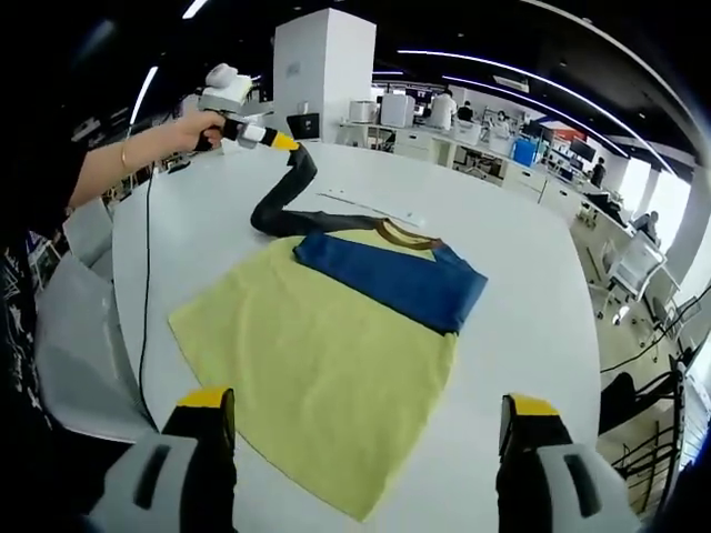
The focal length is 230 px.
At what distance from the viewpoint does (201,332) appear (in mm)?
256

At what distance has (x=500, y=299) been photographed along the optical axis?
333mm

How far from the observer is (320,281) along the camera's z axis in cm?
33.9

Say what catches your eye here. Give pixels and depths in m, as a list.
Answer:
- broad white table [522, 268]: 0.401 m

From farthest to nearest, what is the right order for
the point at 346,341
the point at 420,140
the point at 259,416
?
the point at 420,140, the point at 346,341, the point at 259,416

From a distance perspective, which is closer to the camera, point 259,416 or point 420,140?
point 259,416

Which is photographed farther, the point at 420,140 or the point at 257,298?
the point at 420,140

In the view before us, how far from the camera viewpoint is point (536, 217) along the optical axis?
0.621 metres

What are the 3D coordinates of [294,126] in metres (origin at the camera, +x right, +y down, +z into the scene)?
(-0.793, -1.809, 2.125)

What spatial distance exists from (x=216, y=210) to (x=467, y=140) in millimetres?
2176

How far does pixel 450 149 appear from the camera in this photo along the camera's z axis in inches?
95.28

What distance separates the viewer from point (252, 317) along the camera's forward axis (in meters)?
0.284

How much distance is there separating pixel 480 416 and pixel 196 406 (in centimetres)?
25.4

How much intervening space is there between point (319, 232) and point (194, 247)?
0.276 m

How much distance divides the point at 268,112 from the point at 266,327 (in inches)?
141.37

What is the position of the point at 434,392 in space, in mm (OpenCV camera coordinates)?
(76, 116, 225)

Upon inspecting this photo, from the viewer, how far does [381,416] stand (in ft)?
0.673

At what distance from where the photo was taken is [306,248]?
387 millimetres
